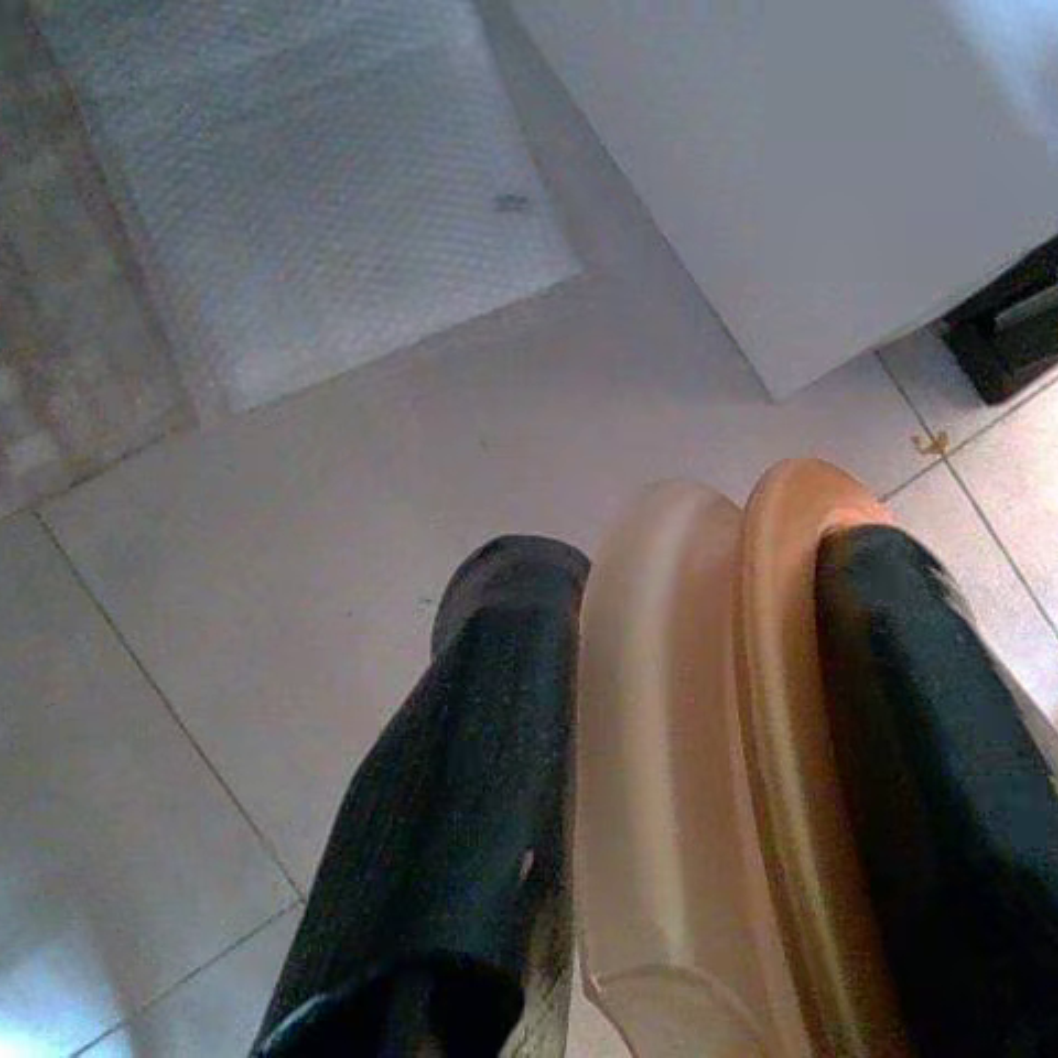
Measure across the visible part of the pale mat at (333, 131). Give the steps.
True span ≈ 29.3 cm
Endpoints: (123, 217), (494, 66)
Apparent span = √((494 - 123)² + (217 - 66)²) = 401 px
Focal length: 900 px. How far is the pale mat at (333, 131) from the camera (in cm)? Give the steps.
Distance from the camera = focal length · true span / apparent span = 900 · 29.3 / 401 = 65.8 cm
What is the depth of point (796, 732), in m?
0.072
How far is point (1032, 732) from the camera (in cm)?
6.4
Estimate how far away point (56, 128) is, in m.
0.634
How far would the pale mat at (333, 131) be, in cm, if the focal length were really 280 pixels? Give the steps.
Distance from the camera = focal length · true span / apparent span = 280 · 29.3 / 401 = 20.5 cm
